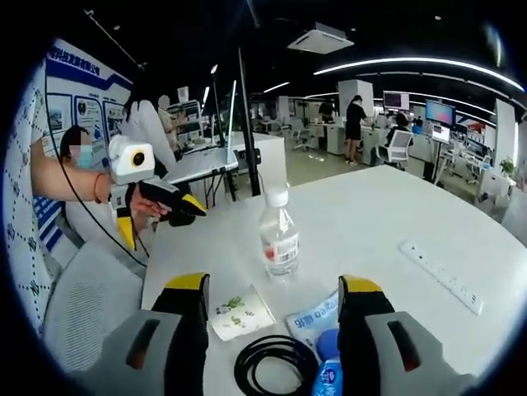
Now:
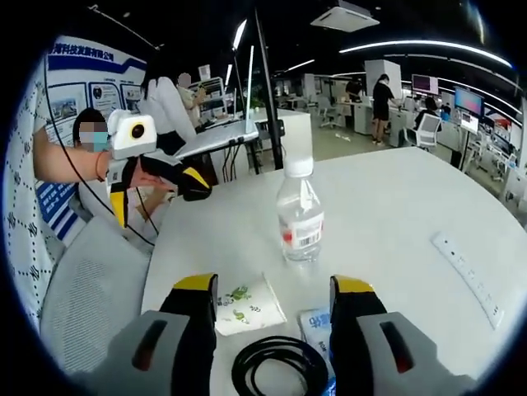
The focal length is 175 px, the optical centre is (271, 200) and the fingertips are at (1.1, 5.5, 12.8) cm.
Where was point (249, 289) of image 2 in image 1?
[242, 298]
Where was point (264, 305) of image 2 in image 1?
[257, 310]
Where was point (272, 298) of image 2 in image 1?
[262, 304]
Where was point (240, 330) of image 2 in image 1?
[237, 334]
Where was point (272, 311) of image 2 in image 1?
[264, 315]
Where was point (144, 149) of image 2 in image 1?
[143, 176]
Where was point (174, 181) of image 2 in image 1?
[173, 206]
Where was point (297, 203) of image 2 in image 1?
[277, 226]
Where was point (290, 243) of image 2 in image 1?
[272, 260]
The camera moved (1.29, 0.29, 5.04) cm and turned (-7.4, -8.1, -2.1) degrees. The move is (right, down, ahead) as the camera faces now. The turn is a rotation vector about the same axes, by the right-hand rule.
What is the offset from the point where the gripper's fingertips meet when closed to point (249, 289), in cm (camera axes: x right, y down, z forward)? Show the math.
Match in image 1: (242, 298)
Lens distortion: too large to triangulate
Depth ≈ 18.2 cm
Right of the camera ≈ -2.6 cm
Down from the camera ≈ 10.3 cm
Offset = (right, down, depth) - fingertips = (-2.6, 10.3, 18.2) - (1.1, 5.5, 12.8) = (-3.7, 4.8, 5.4) cm
Between the fingers? no
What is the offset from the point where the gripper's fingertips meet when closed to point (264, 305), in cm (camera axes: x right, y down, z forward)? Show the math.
Match in image 1: (257, 310)
Lens distortion: too large to triangulate
Depth ≈ 16.1 cm
Right of the camera ≈ -0.8 cm
Down from the camera ≈ 11.2 cm
Offset = (right, down, depth) - fingertips = (-0.8, 11.2, 16.1) - (1.1, 5.5, 12.8) = (-1.9, 5.7, 3.3) cm
Between the fingers? no
